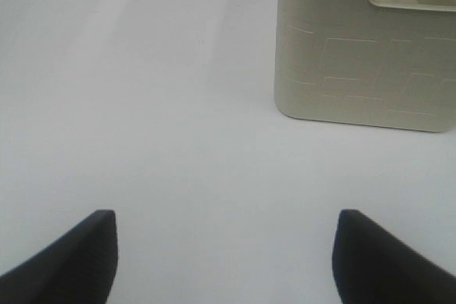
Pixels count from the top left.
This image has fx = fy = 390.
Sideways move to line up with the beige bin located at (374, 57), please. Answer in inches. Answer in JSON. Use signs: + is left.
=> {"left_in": -6.0}
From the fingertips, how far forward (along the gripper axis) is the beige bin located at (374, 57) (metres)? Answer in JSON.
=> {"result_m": 0.287}
